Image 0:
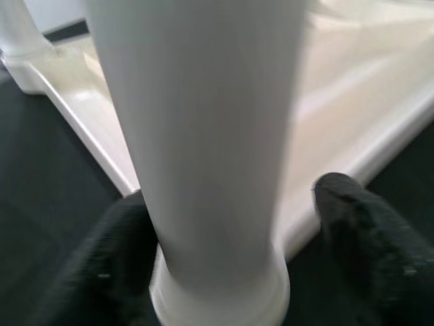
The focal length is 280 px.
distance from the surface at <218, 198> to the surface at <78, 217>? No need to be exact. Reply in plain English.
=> From the surface at <218, 198> to the surface at <78, 217> it is 5 inches.
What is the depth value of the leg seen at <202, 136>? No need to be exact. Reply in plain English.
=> The distance between the lens and the leg seen at <202, 136> is 2 inches.
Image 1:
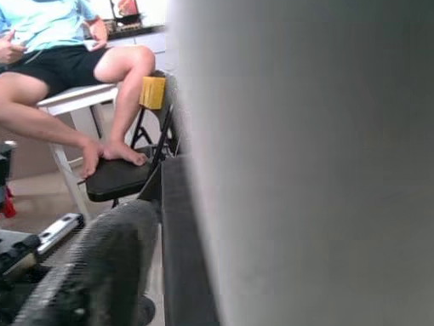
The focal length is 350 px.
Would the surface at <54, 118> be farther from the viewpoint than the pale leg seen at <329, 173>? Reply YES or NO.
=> YES
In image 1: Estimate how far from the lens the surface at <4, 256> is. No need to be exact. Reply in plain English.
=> The range from the camera to the surface at <4, 256> is 7 inches.
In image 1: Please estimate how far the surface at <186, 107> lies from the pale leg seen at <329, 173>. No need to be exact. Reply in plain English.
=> The estimated distance from the pale leg seen at <329, 173> to the surface at <186, 107> is 1 inch.
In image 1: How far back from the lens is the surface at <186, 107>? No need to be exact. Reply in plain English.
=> The camera is separated from the surface at <186, 107> by 2 inches.
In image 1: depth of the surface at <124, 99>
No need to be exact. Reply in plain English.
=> Seen from the camera, the surface at <124, 99> lies at a depth of 45 inches.
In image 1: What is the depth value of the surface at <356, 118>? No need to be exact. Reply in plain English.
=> The range from the camera to the surface at <356, 118> is 2 inches.
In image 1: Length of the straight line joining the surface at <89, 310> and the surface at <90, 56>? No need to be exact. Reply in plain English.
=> The surface at <89, 310> and the surface at <90, 56> sit about 49 inches from each other.
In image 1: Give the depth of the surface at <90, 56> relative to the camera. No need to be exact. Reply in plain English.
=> Seen from the camera, the surface at <90, 56> lies at a depth of 46 inches.
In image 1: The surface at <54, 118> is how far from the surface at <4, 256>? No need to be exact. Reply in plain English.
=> The segment joining the surface at <4, 256> and the surface at <54, 118> has a length of 42 inches.
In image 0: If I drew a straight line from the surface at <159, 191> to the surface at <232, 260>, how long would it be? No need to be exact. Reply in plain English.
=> As the crow flies, the surface at <159, 191> to the surface at <232, 260> is 1 inch.
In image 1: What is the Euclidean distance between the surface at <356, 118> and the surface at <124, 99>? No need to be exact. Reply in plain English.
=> The distance of the surface at <356, 118> from the surface at <124, 99> is about 46 inches.
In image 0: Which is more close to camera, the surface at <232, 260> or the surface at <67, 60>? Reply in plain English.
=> When the surface at <232, 260> and the surface at <67, 60> are compared by distance to the camera, the closer is the surface at <232, 260>.
